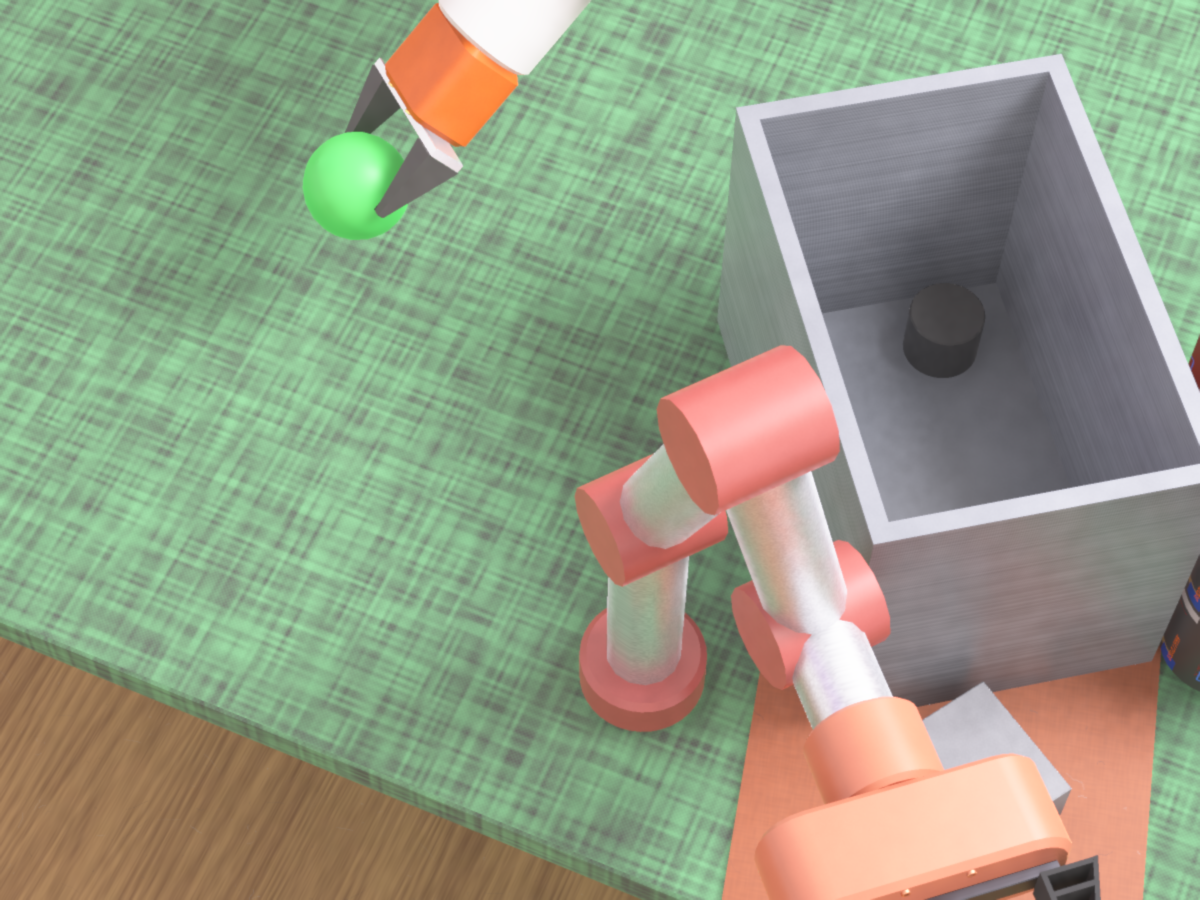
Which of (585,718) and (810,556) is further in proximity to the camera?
(585,718)

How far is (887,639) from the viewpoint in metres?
1.41

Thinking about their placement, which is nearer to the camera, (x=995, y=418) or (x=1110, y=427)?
(x=1110, y=427)

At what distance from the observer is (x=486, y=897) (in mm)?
2070

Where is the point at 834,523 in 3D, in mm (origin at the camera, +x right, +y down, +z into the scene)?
(132, 41, 1392)

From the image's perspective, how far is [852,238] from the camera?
1577 mm

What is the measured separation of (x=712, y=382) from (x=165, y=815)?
3.697 feet

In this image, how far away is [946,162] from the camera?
152.9 centimetres

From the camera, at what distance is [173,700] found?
4.965 feet

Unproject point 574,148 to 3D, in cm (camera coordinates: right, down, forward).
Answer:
(-1.8, -20.9, 172.1)

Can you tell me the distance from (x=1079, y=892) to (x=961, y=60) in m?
0.75

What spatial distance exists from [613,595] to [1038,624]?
0.818ft

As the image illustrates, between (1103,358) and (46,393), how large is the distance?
67.3cm

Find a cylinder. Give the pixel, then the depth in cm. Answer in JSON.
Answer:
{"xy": [943, 330], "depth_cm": 158.9}

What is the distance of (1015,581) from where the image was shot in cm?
137.9

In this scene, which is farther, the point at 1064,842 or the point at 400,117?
the point at 400,117

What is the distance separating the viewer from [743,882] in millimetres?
1438

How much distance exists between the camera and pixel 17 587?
1537 mm
